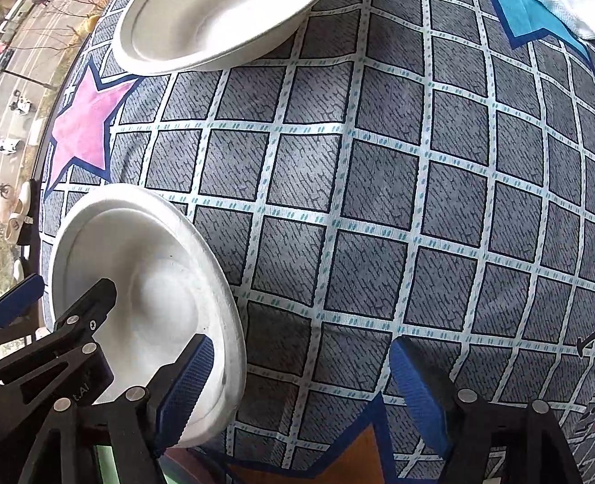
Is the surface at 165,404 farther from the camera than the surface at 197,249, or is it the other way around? The surface at 197,249
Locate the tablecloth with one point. 388,210
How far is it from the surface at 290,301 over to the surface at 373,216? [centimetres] 6 centimetres
